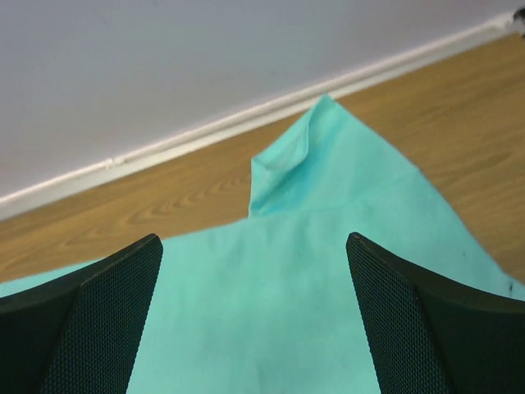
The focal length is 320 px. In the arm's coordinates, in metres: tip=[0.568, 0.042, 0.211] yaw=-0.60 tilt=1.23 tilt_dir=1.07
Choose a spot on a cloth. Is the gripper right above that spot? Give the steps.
Cloth: pixel (254, 315)
Spot straight below the gripper: (308, 280)
Error right in the picture ≈ -0.057 m
Error up in the picture ≈ -0.033 m
Picture right, in the arm's axes = (cos(yaw), sin(yaw)) = (cos(-0.60), sin(-0.60)) = (0.825, -0.565)
Picture up, in the arm's axes = (-sin(yaw), cos(yaw)) = (0.565, 0.825)
Move = error right · picture right + error up · picture up = -0.057 · (0.825, -0.565) + (-0.033) · (0.565, 0.825) = (-0.066, 0.005) m
Target = tip + move = (0.568, 0.042) + (-0.066, 0.005) = (0.502, 0.047) m
Length of the move = √((-0.066)² + 0.005²) = 0.066 m
Lined up (within 0.02 m)? 0.066 ≥ 0.02, so no
